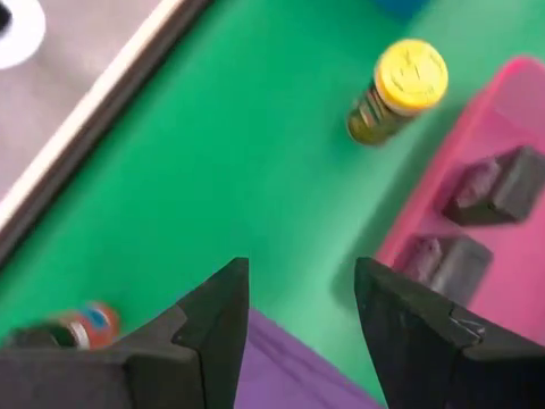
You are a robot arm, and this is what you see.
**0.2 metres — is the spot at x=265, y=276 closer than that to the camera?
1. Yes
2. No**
2

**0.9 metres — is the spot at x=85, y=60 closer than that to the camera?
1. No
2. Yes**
1

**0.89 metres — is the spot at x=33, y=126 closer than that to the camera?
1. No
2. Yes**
1

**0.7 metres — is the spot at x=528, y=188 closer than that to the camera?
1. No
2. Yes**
2

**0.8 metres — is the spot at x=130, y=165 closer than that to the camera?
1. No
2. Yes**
2

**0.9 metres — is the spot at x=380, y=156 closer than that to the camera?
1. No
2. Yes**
2

